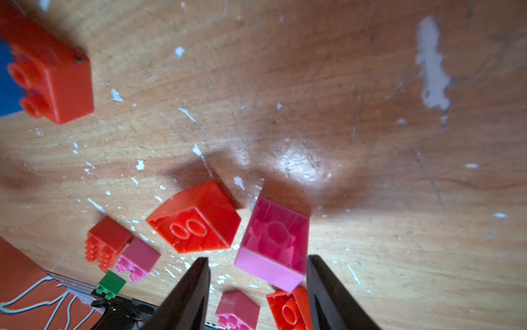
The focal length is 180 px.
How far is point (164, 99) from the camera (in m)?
0.094
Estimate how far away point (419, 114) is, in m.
0.066
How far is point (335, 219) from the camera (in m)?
0.102
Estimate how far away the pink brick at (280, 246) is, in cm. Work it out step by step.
Real span ≈ 3.1 cm
Edge pixels: (246, 231), (306, 258)
Span in the image = √((306 − 246)² + (258 − 231)²) = 66 px
Depth = focal length × real span ÷ span in the image = 180 × 3.1 ÷ 66 = 8.5 cm
